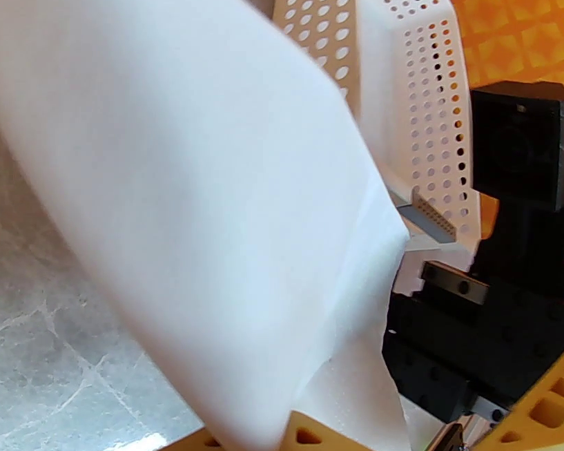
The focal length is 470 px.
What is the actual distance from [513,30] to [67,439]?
2.350ft

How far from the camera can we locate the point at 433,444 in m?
0.466

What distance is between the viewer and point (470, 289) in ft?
0.607

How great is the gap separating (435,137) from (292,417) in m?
0.387

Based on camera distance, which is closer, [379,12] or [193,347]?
[193,347]

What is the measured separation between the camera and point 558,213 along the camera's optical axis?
0.515ft

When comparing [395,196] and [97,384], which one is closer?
[97,384]

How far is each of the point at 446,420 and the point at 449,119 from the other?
1.042 feet

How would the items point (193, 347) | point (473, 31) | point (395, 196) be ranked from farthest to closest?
1. point (473, 31)
2. point (395, 196)
3. point (193, 347)

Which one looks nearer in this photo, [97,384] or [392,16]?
[97,384]

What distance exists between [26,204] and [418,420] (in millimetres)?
420

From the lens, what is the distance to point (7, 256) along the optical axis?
0.542ft

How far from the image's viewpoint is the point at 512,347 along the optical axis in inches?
6.30

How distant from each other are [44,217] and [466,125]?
36.9 centimetres

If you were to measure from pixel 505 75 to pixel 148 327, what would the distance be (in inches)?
27.09

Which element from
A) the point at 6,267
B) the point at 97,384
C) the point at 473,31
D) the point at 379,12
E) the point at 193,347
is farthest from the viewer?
the point at 473,31

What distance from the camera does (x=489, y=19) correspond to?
23.71 inches

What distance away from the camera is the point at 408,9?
1.511 ft

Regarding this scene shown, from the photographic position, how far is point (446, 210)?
0.396 m

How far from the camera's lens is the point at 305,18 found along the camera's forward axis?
0.289m

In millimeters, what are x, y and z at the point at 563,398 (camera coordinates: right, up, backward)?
(82, -51, -106)

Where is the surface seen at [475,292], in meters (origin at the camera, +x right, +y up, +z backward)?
(0.082, -0.029, -0.182)

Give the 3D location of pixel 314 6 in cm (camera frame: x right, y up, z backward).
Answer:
(2.4, 14.5, -28.4)
